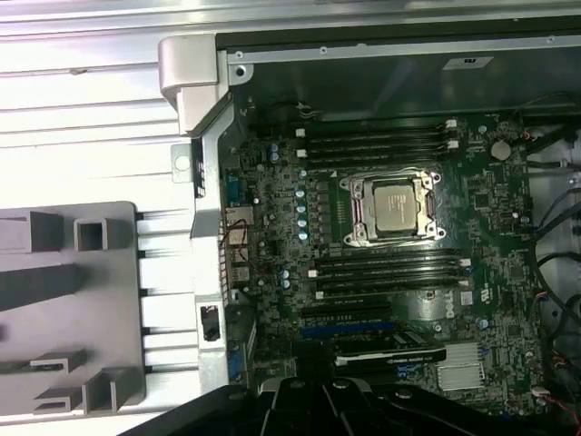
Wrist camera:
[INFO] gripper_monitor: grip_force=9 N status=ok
Work out how far the surface at (68, 198) is from the silver processor at (395, 204). Answer in millimetres. Answer in JSON.

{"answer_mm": 335}

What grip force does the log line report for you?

The log line reports a grip force of 9 N.

I want to know how far the silver processor at (395, 204) is from the camera. Answer in millimetres. Answer in JSON.

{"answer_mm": 353}

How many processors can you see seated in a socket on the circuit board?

There is one processor seated in a socket.

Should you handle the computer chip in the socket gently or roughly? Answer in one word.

Gently

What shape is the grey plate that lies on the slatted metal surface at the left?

It is roughly rectangular with rounded corners.

